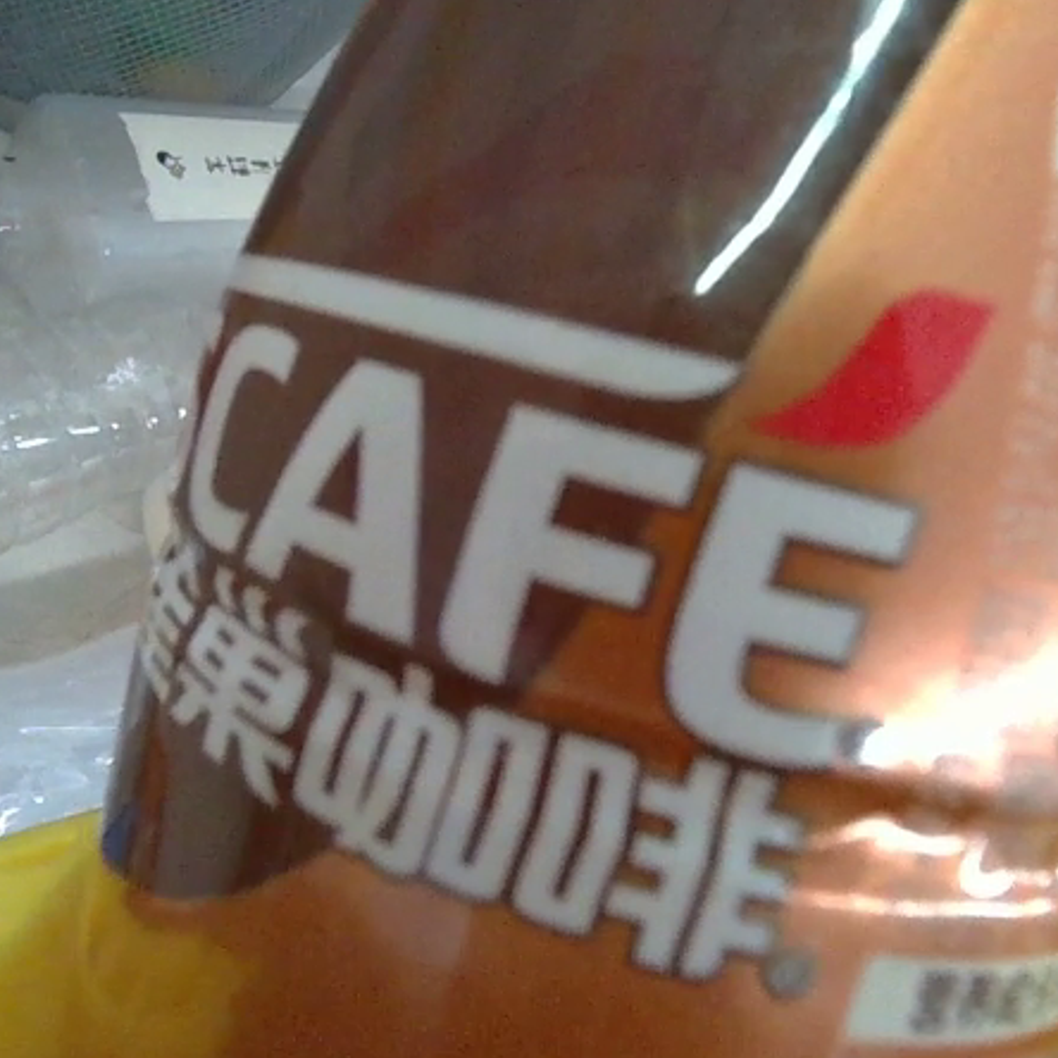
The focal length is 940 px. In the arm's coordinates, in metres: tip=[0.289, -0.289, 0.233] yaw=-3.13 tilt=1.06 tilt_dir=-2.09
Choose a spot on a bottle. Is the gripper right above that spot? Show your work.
Bottle: pixel (713, 525)
Where the gripper would land: (516, 855)
Gap right in the image ~ -0.026 m (measured in the arm's xy plane; from this camera angle, the point appears right of the landing spot)
Gap up in the image ~ 0.015 m
Image right, in the arm's axes = (cos(yaw), sin(yaw)) = (cos(-3.13), sin(-3.13)) = (-1.000, -0.012)
Image up, in the arm's axes = (-sin(yaw), cos(yaw)) = (0.012, -1.000)
Move = gap right * image right + gap up * image up = -0.026 * (-1.000, -0.012) + 0.015 * (0.012, -1.000) = (0.026, -0.015) m
New position = tip + move = (0.289, -0.289) + (0.026, -0.015) = (0.315, -0.304) m
Distance to move = sqrt(0.026**2 + (-0.015)**2) = 0.030 m
Lined up (within 0.02 m)? 0.030 >= 0.02, so no
